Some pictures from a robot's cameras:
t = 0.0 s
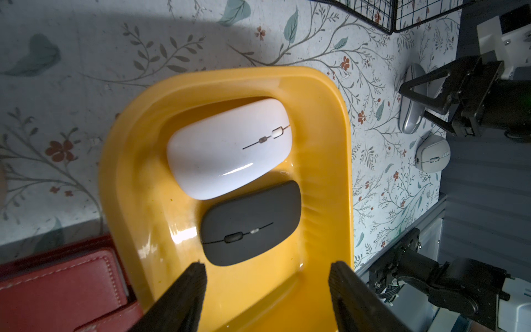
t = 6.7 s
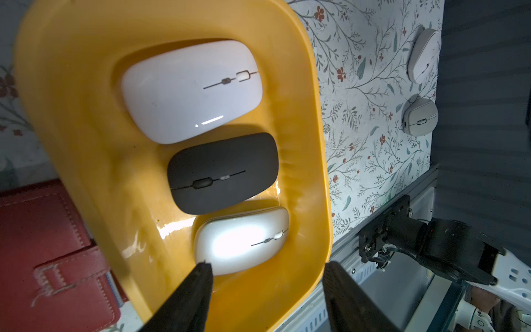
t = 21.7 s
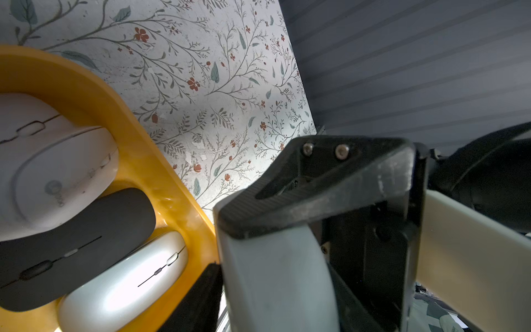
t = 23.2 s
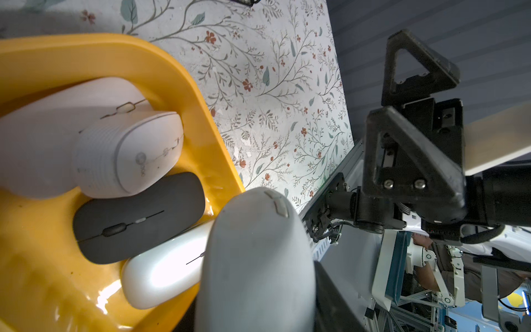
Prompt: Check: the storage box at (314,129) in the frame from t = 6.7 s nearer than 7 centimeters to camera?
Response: No

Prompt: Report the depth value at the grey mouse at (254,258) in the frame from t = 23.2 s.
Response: Around 6.1 centimeters

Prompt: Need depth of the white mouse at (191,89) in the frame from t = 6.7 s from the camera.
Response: Around 13.4 centimeters

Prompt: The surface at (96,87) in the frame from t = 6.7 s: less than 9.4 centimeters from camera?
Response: No

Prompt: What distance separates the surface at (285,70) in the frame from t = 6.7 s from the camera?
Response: Around 16.3 centimeters

